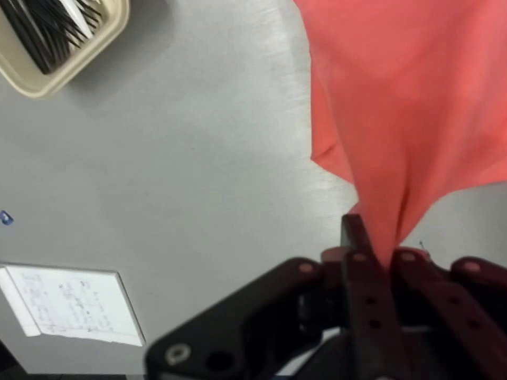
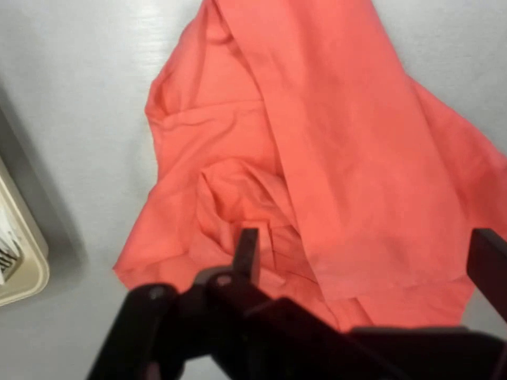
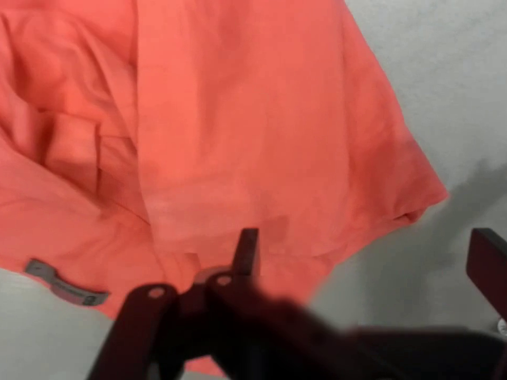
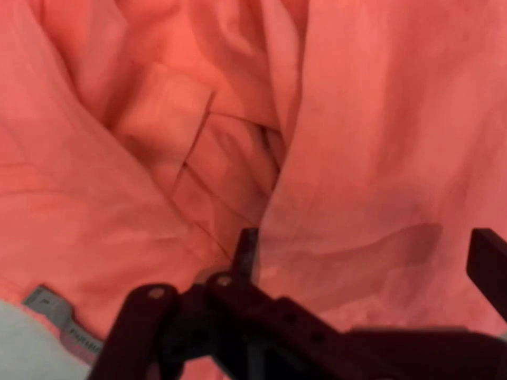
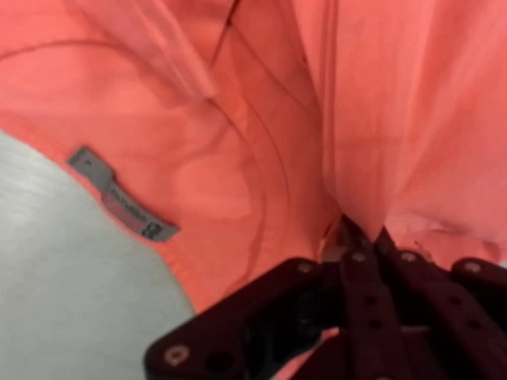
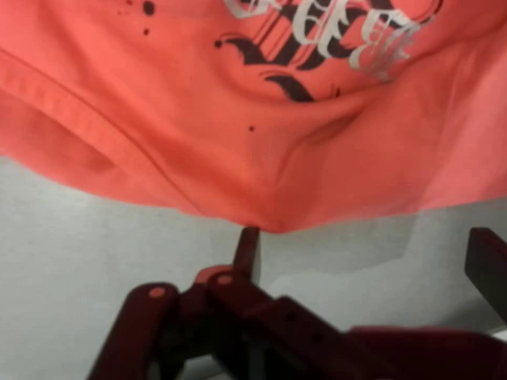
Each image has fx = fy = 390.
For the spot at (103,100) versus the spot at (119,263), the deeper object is the spot at (119,263).
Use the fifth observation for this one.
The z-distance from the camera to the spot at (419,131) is 6.2 inches.
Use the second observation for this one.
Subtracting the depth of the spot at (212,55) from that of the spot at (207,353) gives -8.8 inches.
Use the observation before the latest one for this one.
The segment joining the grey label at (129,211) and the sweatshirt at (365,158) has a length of 4.9 inches.
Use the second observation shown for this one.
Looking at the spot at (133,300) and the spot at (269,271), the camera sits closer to the spot at (133,300).
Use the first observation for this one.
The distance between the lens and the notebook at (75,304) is 22.7 inches.
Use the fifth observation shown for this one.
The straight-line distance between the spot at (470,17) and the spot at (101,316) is 9.7 inches.
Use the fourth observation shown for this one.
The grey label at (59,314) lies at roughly 7.9 inches from the camera.
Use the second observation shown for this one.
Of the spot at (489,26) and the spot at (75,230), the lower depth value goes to the spot at (489,26).
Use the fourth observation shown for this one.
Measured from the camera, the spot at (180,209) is 7.5 inches away.
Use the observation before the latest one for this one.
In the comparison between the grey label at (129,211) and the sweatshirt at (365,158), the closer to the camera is the sweatshirt.
